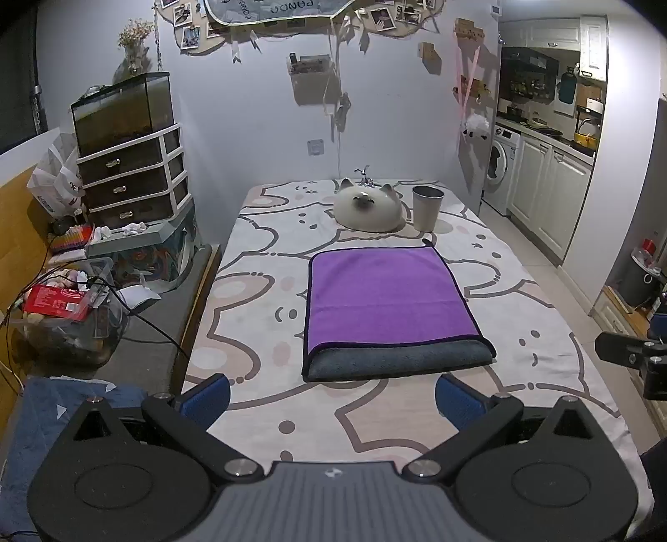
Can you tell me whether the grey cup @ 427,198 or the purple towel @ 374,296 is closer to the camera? The purple towel
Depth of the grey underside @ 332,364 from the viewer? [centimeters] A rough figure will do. Approximately 43 cm
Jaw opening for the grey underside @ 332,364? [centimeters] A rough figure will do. Approximately 4 cm
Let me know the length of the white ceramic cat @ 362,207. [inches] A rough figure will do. Approximately 7 in
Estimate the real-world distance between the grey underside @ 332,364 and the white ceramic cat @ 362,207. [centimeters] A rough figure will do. Approximately 44 cm
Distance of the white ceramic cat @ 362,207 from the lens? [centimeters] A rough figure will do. Approximately 72 cm
